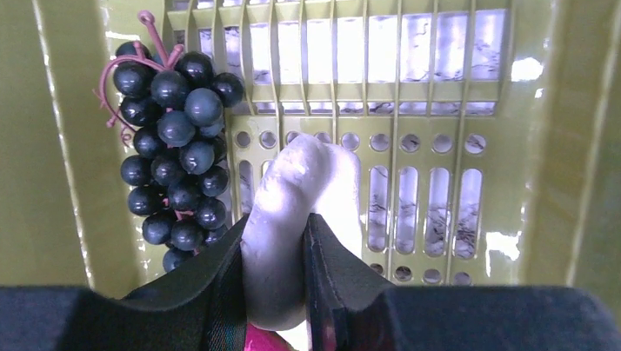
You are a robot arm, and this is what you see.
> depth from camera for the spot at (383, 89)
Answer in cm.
roughly 19.4 cm
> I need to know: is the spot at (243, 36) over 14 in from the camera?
no
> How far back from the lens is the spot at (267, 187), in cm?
roughly 12.9 cm
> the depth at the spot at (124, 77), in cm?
roughly 18.2 cm
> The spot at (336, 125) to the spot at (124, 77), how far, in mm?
roughly 110 mm
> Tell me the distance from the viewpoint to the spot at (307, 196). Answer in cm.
roughly 13.3 cm
